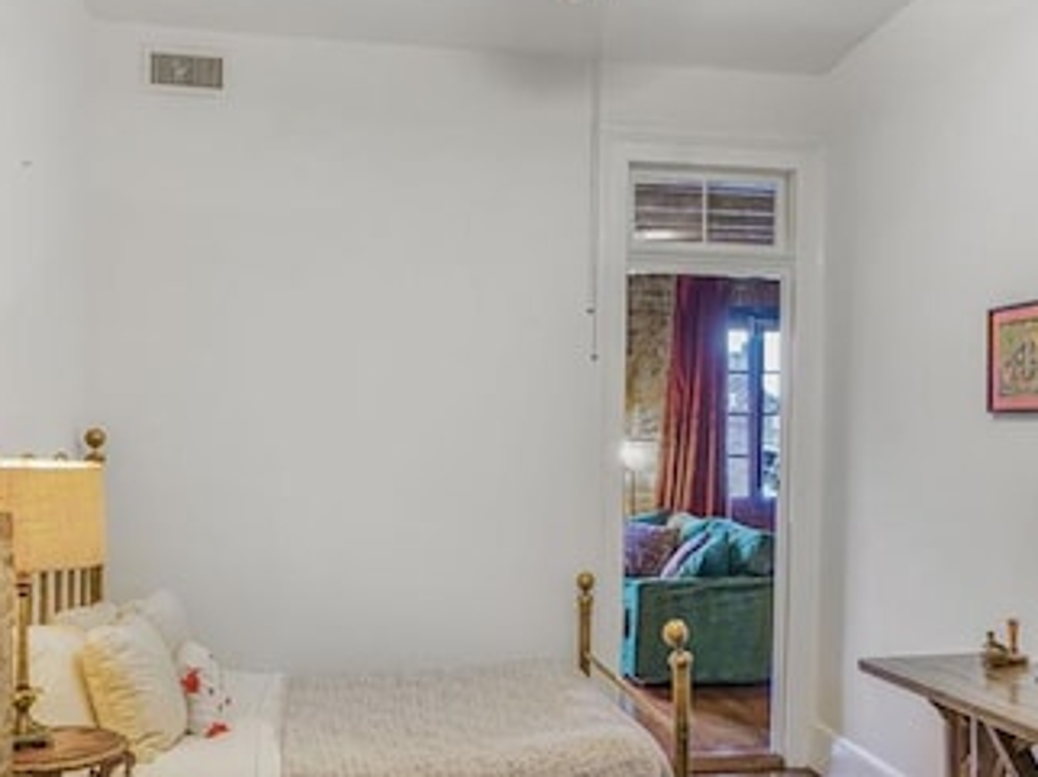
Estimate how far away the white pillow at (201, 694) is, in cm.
358.0
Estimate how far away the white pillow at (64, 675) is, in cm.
312.5
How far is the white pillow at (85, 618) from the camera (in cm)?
362.1
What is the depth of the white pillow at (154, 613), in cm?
388.8
